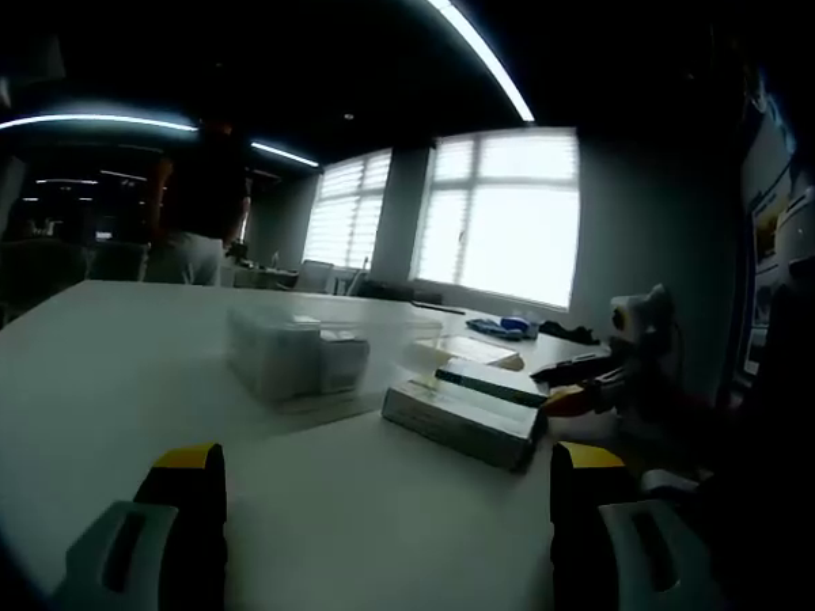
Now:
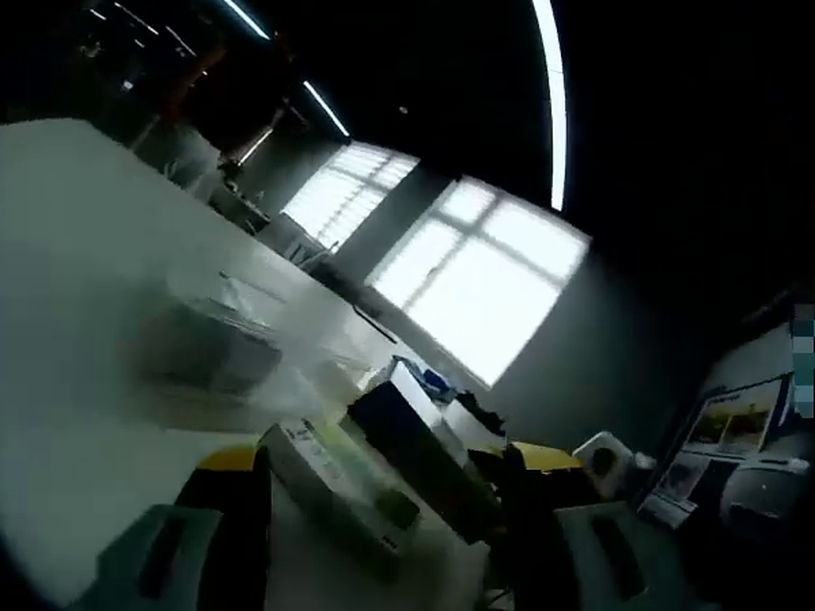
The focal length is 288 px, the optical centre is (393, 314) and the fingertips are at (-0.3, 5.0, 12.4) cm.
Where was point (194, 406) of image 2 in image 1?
[316, 412]
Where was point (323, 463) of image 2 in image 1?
[444, 401]
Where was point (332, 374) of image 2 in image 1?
[419, 350]
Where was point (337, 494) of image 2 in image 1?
[466, 417]
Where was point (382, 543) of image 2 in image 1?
[517, 438]
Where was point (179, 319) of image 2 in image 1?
[278, 346]
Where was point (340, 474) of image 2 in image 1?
[461, 404]
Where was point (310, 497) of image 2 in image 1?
[446, 430]
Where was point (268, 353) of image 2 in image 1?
[357, 347]
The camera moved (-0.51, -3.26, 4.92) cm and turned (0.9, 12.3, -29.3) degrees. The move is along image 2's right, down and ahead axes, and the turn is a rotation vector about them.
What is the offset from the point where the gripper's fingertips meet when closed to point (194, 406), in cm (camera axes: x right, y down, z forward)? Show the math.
Same point in image 1: (316, 412)
Lens distortion: too large to triangulate
Depth ≈ 15.7 cm
Right of the camera ≈ -13.8 cm
Down from the camera ≈ 6.4 cm
From the fingertips = (right, down, depth) − fingertips = (-13.8, 6.4, 15.7) − (-0.3, 5.0, 12.4) = (-13.5, 1.4, 3.3) cm
Would closing now pinch that exact spot? no
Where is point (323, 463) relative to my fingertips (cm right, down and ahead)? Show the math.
Same point in image 1: (444, 401)
Lens distortion: too large to triangulate
Depth ≈ 17.0 cm
Right of the camera ≈ -4.7 cm
Down from the camera ≈ 10.0 cm
From the fingertips = (right, down, depth) − fingertips = (-4.7, 10.0, 17.0) − (-0.3, 5.0, 12.4) = (-4.4, 5.0, 4.6) cm
Would closing now pinch that exact spot? no
